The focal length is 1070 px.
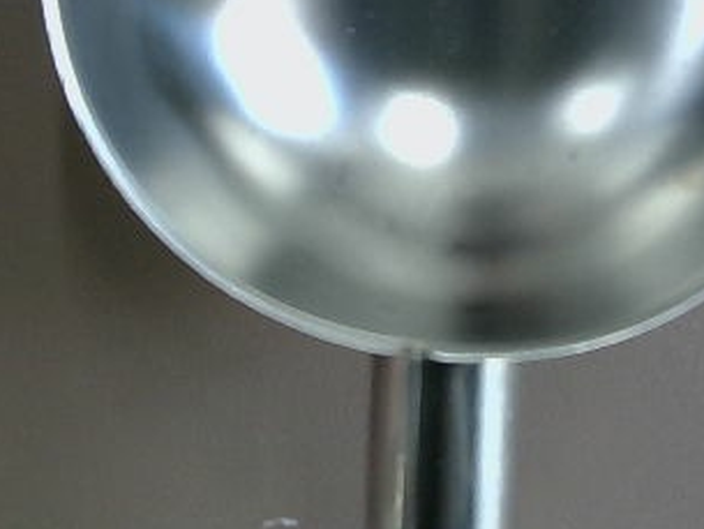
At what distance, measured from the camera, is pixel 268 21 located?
0.133 m

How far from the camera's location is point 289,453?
0.181 meters

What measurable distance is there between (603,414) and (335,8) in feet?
0.280

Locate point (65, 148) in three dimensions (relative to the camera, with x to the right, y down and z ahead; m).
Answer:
(-0.045, -0.018, 0.167)

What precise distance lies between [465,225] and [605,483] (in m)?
0.071

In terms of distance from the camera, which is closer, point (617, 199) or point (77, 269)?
point (617, 199)

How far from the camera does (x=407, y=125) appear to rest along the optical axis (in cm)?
13.5

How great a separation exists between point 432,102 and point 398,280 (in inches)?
0.94

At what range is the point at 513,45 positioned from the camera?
0.135m

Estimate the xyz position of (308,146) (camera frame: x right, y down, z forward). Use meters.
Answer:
(-0.006, -0.015, 0.133)

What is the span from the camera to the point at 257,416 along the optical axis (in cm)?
18.0

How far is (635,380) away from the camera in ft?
0.585

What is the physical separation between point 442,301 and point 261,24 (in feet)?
0.135

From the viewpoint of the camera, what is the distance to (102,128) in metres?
0.122

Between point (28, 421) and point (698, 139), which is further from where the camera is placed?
point (28, 421)

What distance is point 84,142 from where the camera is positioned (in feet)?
0.548

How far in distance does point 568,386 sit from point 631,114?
59 mm

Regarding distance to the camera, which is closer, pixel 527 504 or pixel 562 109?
pixel 562 109

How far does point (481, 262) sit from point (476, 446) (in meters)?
0.022

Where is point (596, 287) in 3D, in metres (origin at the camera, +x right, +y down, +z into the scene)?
(0.030, 0.003, 0.130)

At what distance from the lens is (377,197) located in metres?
0.133
